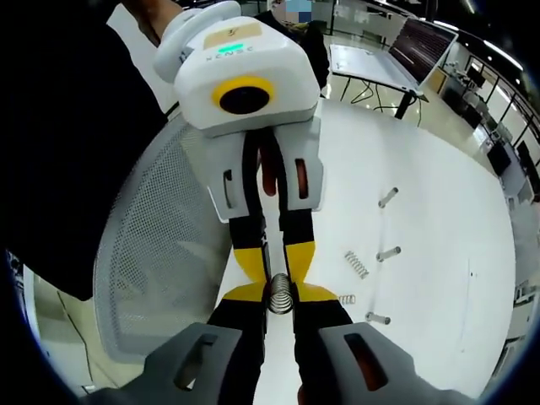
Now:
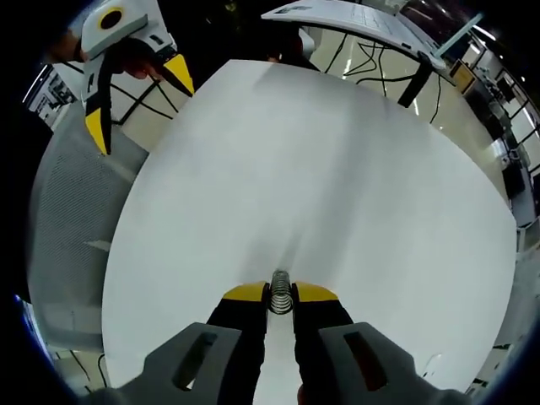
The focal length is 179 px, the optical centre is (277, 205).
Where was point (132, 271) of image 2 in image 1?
hidden
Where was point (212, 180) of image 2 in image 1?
[328, 163]
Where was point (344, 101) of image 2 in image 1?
[372, 122]
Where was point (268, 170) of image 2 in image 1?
[355, 157]
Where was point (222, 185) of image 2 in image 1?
[335, 165]
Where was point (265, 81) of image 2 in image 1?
[326, 110]
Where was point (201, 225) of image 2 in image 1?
[332, 186]
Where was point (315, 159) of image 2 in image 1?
[373, 151]
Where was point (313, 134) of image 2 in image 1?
[366, 140]
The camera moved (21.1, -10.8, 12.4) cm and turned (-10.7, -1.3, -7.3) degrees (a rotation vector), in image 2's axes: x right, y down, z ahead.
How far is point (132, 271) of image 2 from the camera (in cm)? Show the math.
Same point in image 1: hidden, so can't triangulate
Depth ≈ 17.4 cm
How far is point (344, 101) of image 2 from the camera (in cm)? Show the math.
Same point in image 1: (372, 122)
Lens distortion: too large to triangulate
Depth ≈ 25.0 cm
